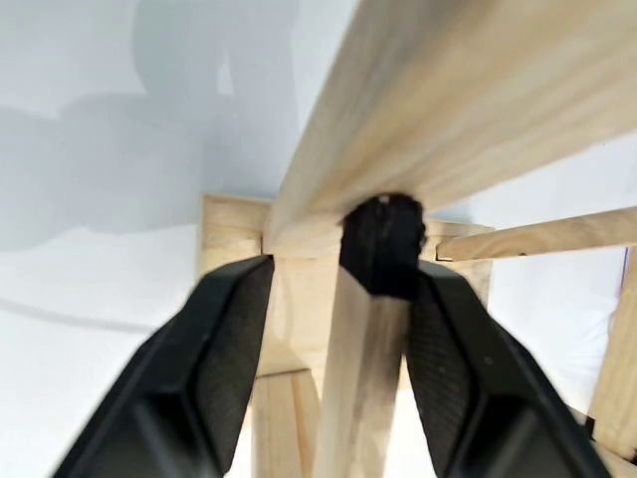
From the viewpoint of this photo, point 45,147 is 15.3 cm away.
From the viewpoint of this photo, point 139,241 is 17.3 cm away.
From the viewpoint of this photo, point 103,145 is 16.3 cm away.
From the viewpoint of this photo, point 206,167 is 18.4 cm away.
From the viewpoint of this photo, point 405,216 is 7.0 cm away.
From the viewpoint of this photo, point 350,316 is 8.0 cm away.
The range from the camera to point 238,122 is 19.0 cm.
Measured point to point, point 405,216 and point 350,316 are 3.0 cm apart.
